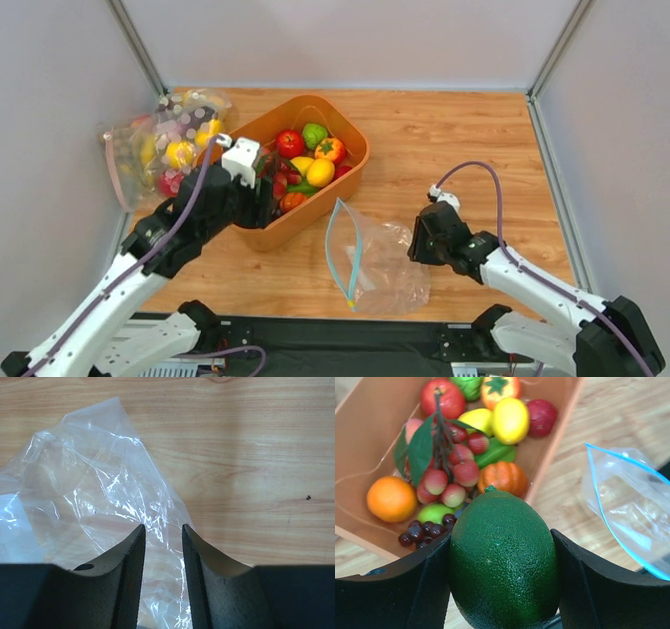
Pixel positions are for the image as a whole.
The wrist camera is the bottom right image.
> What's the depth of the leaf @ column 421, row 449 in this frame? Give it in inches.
10.2 inches
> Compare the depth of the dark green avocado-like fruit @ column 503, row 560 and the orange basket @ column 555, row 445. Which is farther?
the orange basket
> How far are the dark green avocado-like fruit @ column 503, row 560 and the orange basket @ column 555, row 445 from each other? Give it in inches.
7.7 inches
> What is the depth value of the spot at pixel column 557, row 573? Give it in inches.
4.2 inches
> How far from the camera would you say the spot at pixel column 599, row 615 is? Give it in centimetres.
6.7 centimetres
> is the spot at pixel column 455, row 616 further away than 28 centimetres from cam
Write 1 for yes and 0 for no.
1
